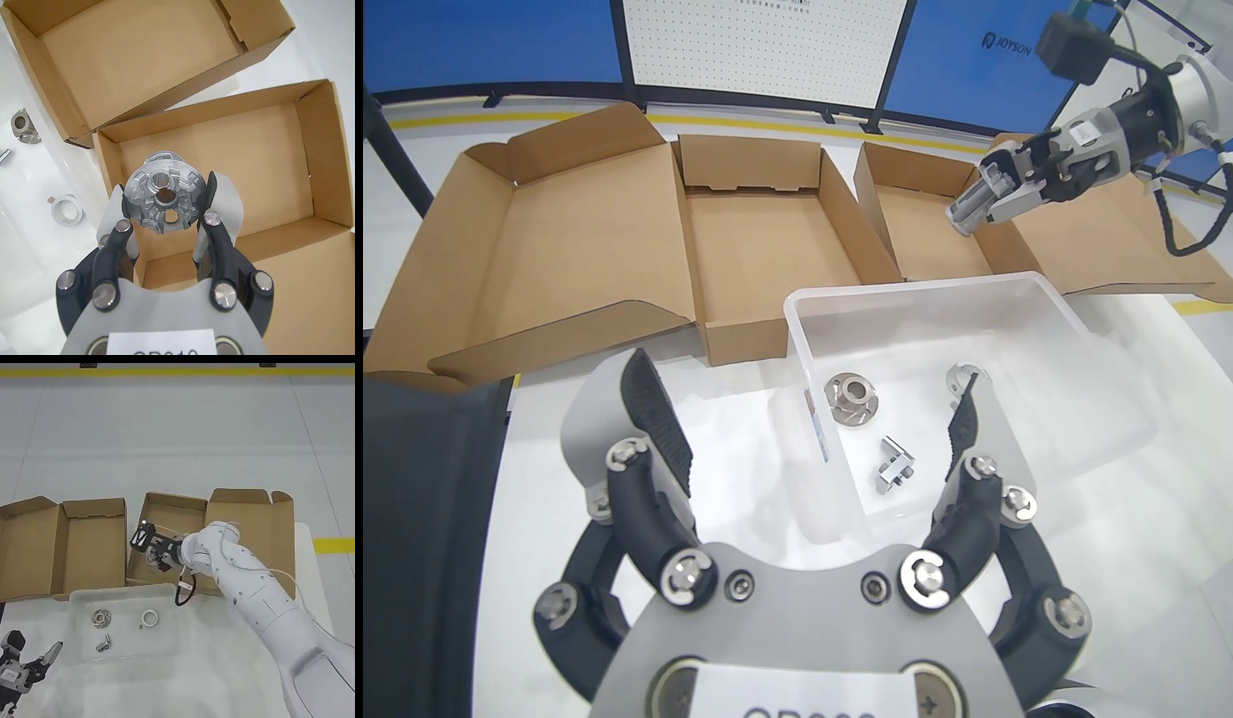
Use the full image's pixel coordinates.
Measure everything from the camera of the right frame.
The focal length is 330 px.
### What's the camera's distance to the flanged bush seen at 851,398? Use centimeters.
I'd say 31.6 centimeters.

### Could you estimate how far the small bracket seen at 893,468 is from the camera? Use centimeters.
29.2 centimeters from the camera.

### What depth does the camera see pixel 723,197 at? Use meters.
0.473 meters from the camera.

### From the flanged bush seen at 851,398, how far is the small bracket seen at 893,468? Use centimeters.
Estimated: 7.4 centimeters.

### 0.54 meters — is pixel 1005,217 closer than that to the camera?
Yes.

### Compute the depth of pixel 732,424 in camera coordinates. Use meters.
That's 0.306 meters.

